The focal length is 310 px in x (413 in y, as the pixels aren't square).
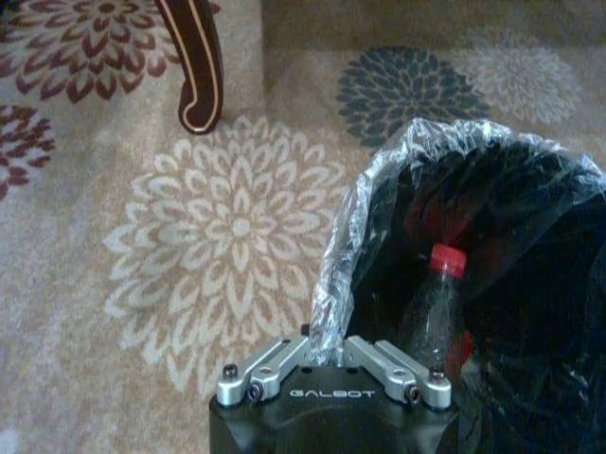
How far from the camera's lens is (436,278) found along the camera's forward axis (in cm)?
26.7

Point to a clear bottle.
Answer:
(436, 301)

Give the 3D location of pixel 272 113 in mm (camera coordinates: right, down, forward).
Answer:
(-75, -190, 674)

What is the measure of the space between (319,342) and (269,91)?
0.622 metres

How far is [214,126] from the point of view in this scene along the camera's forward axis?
63.3cm

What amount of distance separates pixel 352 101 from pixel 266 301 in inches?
16.44

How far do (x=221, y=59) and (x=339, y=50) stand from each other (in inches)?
13.74

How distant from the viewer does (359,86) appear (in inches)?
28.93

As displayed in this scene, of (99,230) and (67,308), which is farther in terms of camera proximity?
(99,230)

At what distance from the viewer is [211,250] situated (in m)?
0.517

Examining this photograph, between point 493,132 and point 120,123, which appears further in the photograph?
point 120,123

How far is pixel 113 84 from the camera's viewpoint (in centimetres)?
68.0

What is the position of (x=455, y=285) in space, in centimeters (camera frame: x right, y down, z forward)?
(13.0, 3.7, 26.4)

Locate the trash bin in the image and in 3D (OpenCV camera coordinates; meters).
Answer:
(529, 285), at (0.174, 0.034, 0.236)

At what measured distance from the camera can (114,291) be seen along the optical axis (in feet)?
1.556

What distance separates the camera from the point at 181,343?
447mm

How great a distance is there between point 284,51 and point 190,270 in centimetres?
49.5

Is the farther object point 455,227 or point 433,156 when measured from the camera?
point 455,227

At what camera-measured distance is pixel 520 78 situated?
0.794 m
